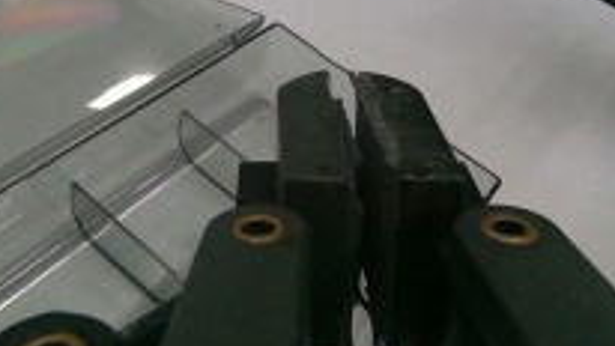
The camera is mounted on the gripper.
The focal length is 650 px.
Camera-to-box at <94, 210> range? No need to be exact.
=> 24 centimetres
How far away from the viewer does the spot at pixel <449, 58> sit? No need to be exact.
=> 40 centimetres
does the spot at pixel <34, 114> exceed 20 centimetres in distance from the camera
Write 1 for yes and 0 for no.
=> 1
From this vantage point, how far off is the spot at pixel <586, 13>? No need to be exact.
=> 48 centimetres
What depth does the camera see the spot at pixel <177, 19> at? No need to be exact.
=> 33 centimetres
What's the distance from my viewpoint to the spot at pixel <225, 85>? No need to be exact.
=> 29 centimetres
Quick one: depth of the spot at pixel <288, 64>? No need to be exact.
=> 30 centimetres
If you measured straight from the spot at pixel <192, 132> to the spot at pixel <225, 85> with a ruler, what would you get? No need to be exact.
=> 3 centimetres
